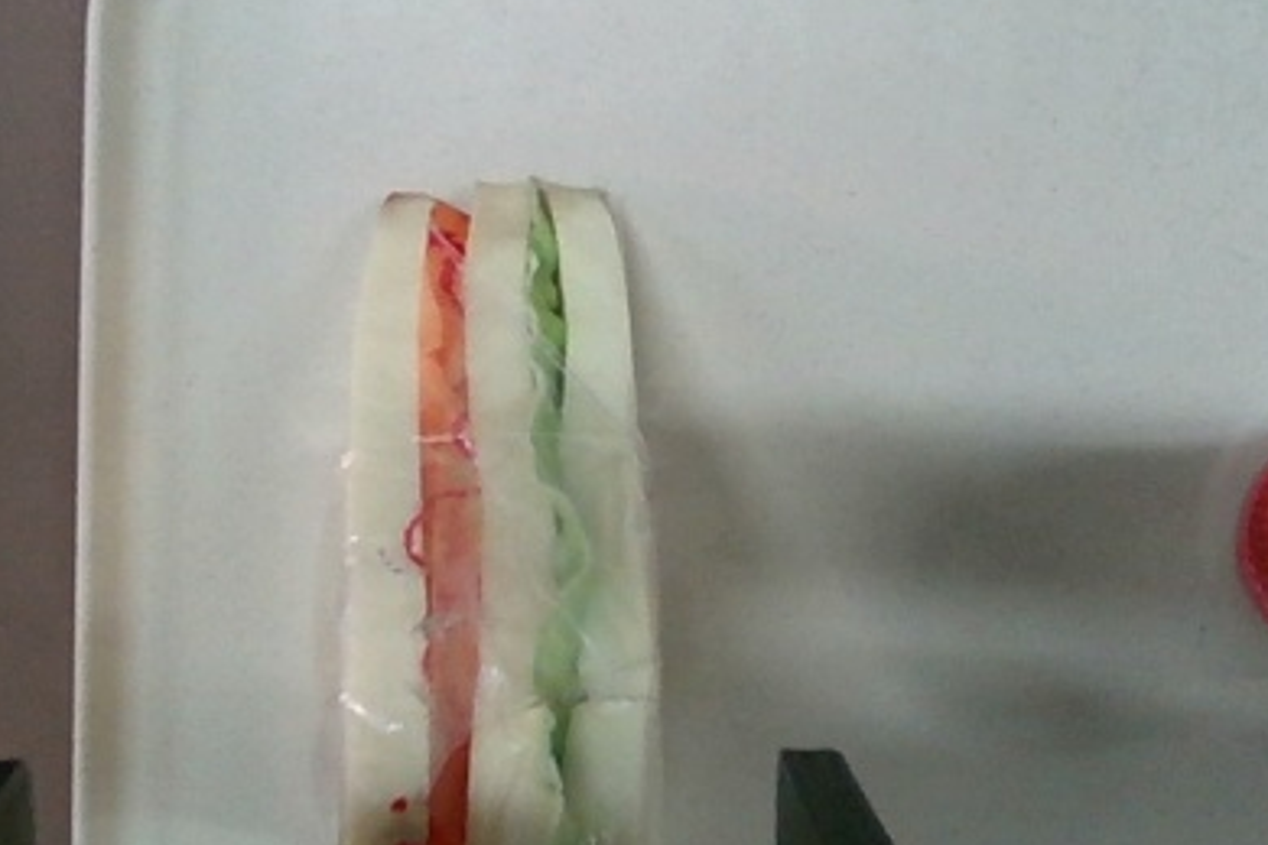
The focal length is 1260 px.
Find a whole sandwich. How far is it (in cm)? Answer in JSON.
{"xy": [495, 612], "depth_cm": 18.4}
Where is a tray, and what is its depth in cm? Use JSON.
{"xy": [1006, 131], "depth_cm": 23.4}
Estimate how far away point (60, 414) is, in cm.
28.6
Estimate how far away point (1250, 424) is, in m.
0.229
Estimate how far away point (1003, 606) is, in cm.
24.1
